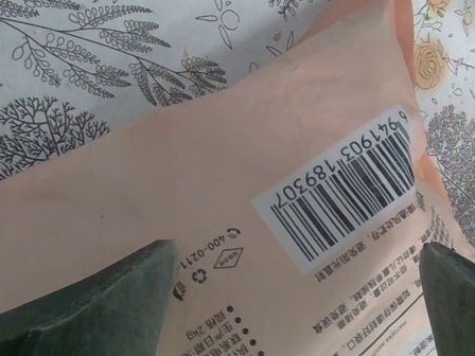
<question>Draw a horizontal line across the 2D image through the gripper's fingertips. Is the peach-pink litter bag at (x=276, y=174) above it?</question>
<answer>yes</answer>
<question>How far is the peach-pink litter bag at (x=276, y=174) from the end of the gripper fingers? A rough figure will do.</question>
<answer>28 millimetres</answer>
